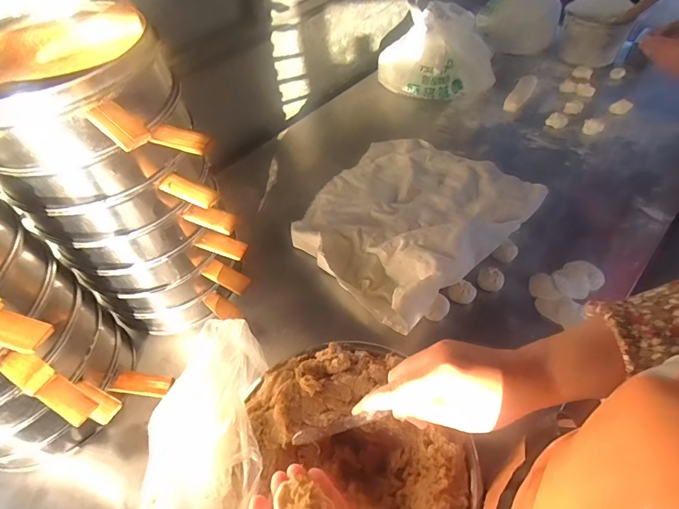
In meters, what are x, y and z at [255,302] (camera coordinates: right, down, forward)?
(-0.143, 0.082, 0.700)

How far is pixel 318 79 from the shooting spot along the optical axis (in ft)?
3.566

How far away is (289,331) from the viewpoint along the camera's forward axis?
0.679 m

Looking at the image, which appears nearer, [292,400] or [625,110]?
[292,400]

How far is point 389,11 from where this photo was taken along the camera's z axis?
3.802 ft

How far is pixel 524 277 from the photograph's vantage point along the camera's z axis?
0.704 metres

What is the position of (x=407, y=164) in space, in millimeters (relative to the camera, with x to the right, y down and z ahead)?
(141, -187, 855)

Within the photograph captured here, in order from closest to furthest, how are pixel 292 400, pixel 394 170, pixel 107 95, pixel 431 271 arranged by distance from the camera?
pixel 107 95, pixel 292 400, pixel 431 271, pixel 394 170

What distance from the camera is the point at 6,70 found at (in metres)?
0.428

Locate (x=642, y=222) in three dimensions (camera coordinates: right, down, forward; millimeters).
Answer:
(554, -59, 755)

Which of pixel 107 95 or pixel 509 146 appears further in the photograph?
pixel 509 146

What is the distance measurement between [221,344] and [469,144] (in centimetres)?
71.4

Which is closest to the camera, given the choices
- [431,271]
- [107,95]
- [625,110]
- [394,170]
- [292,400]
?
[107,95]

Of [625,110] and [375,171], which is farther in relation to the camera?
[625,110]

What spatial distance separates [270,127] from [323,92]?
0.603 ft

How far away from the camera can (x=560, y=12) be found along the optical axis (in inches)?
40.51

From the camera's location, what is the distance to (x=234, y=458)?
39.8cm

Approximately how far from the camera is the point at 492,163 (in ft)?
2.797

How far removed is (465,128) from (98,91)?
2.636 feet

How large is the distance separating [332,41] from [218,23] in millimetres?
336

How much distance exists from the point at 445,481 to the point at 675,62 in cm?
82.7

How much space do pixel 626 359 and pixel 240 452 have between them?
1.130ft

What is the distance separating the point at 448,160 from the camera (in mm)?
862
